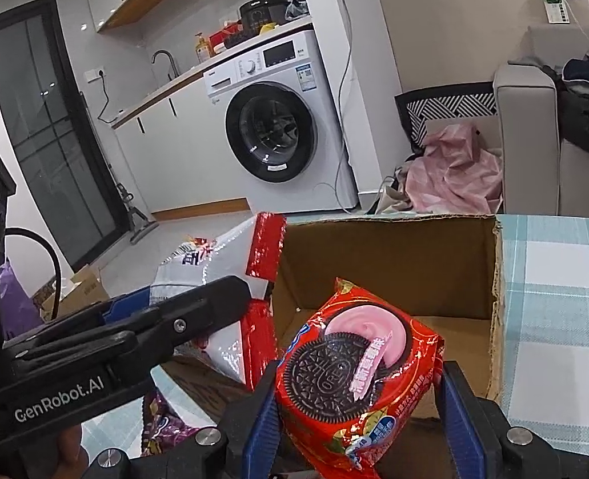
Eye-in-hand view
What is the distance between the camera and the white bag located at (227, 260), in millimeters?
around 163 millimeters
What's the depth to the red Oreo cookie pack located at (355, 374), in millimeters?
around 96 millimeters
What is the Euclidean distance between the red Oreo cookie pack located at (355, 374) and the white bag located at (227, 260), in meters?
around 0.088 meters
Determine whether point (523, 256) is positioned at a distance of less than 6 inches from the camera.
no
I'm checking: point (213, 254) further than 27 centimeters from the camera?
no
